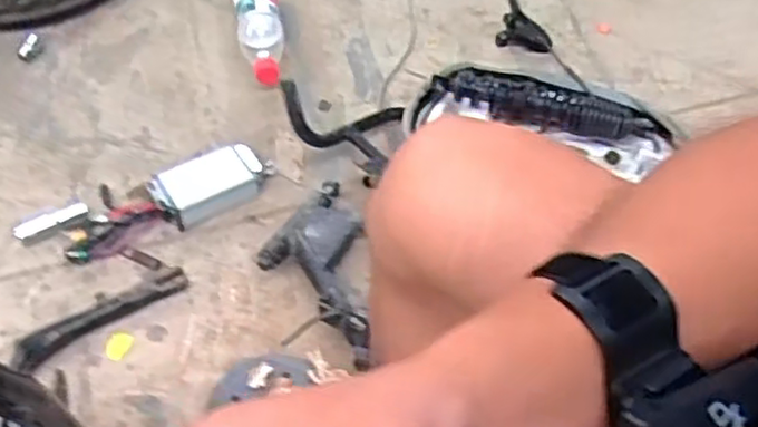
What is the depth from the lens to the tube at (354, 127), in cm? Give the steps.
Edges: (278, 87), (403, 117)
Real size parallel to the image plane ≈ 15.9 cm
Apparent size = √((403 - 278)² + (117 - 87)²) = 129 px
Focal length ≈ 780 px
Depth = focal length · real size / apparent size = 780 · 15.9 / 129 = 96.1 cm
